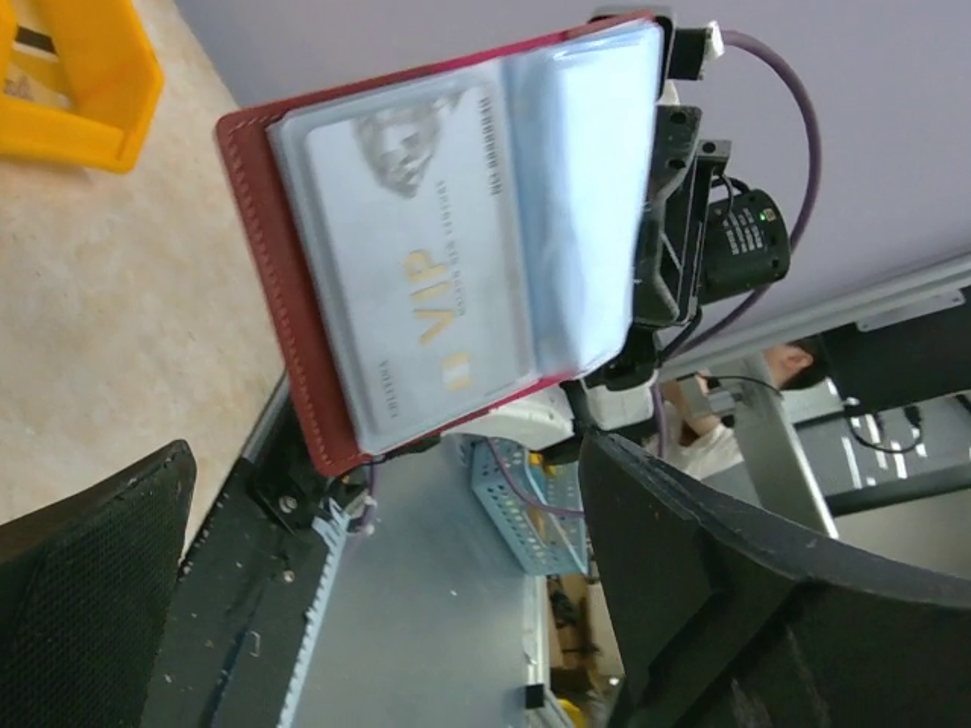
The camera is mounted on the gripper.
The red cover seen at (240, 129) is on the left or the right of the end effector?
Left.
How far must you still advance to be level with the red cover?
~5.8 cm.
